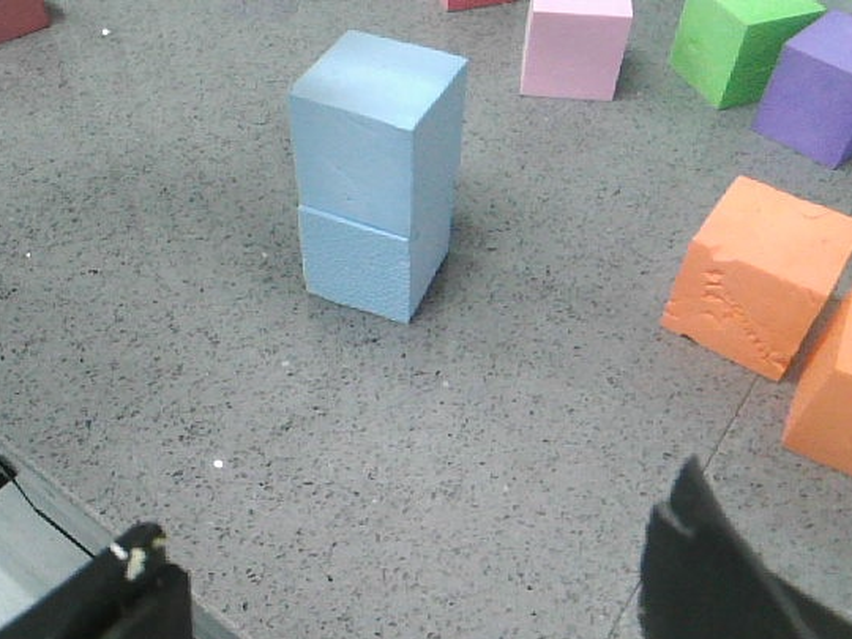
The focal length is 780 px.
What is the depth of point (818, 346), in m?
0.37
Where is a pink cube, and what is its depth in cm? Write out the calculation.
Location: (575, 43)
Edge pixels: (525, 44), (624, 51)
Size in pixels = sqrt((624 - 525)^2 + (51 - 44)^2) = 99 px
Actual size ≈ 6.3 cm
Distance = focal length * actual size / size in pixels = 780 * 6.3 / 99 = 49.6 cm
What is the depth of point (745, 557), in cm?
9.5
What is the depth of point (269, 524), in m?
0.33
